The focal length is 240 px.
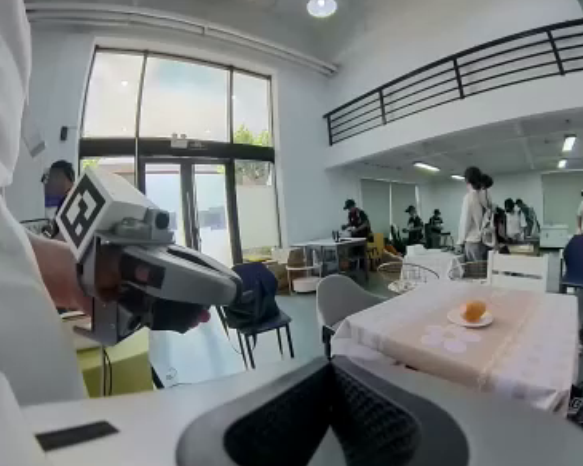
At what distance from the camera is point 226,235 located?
15.126ft

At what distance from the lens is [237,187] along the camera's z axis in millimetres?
4750

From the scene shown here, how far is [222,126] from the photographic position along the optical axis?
4.57 meters

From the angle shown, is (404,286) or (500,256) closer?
(500,256)

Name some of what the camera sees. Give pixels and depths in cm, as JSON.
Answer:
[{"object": "table", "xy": [499, 351], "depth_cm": 43.4}, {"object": "food", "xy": [473, 310], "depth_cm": 60.3}]

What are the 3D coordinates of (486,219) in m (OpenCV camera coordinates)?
(1.796, -0.144, 1.793)

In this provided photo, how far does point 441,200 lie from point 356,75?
13.320ft

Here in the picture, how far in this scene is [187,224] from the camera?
4247 mm

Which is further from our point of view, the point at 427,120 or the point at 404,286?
the point at 427,120

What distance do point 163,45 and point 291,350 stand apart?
529.6 cm

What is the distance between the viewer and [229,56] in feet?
14.08

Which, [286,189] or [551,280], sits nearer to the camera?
[551,280]

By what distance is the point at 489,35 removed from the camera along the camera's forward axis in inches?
90.51

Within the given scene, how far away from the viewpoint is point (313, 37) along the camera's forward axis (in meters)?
5.00

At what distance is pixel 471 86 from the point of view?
2726mm

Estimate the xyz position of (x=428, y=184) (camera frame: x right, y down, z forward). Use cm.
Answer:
(396.4, -147.8, 625.0)

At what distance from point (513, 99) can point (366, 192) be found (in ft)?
13.73

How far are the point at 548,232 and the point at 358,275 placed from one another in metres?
6.30
